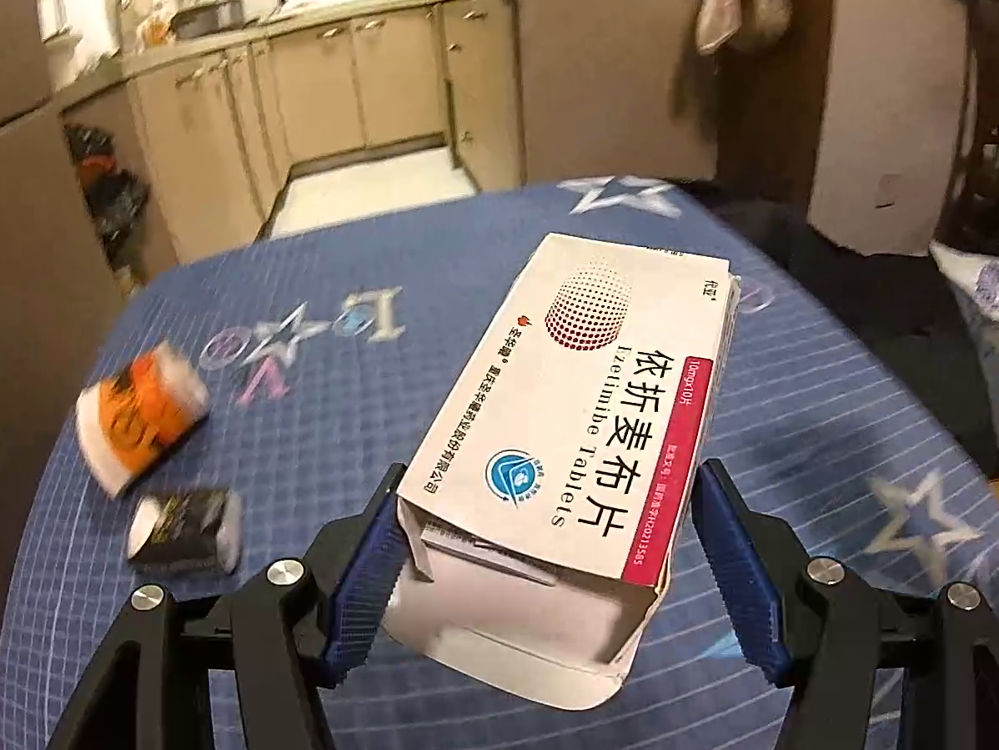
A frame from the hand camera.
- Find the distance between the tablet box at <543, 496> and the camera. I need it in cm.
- 10.7 cm.
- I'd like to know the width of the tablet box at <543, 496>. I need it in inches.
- 2.4 in.
